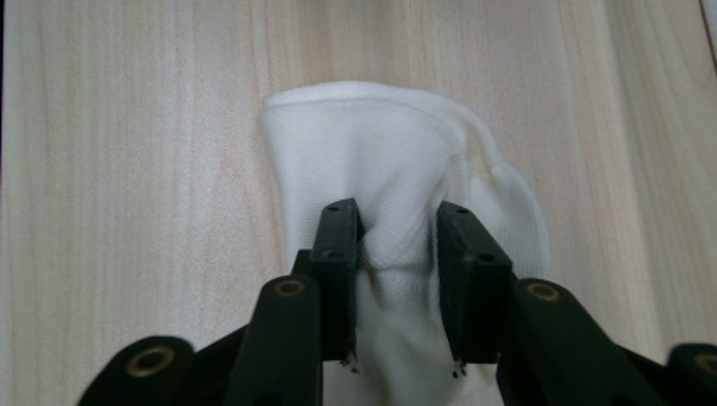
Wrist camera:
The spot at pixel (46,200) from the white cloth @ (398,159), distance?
11.0 centimetres

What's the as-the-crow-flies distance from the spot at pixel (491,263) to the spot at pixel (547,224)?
5.1 centimetres

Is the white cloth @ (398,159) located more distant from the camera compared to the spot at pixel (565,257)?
no

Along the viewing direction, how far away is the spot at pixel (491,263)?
7.1 centimetres

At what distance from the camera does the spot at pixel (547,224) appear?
11.1 centimetres

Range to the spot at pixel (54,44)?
12.1 centimetres

